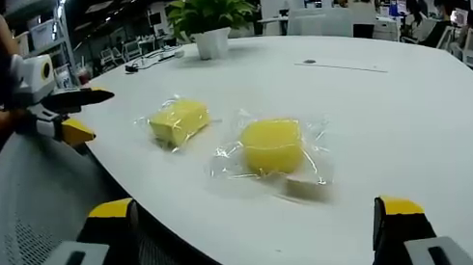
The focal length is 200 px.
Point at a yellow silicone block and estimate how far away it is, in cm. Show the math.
Location: (272, 142)
Edge pixels: (244, 147), (301, 145)
Apparent span = √((301 − 244)² + (147 − 145)²) = 57 px
Actual span ≈ 6.6 cm
Depth = focal length × actual span ÷ apparent span = 200 × 6.6 ÷ 57 = 23.2 cm
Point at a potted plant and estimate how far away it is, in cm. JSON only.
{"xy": [207, 16], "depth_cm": 72.6}
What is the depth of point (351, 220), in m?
0.163
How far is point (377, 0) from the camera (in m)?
1.922
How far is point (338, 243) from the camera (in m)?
0.145
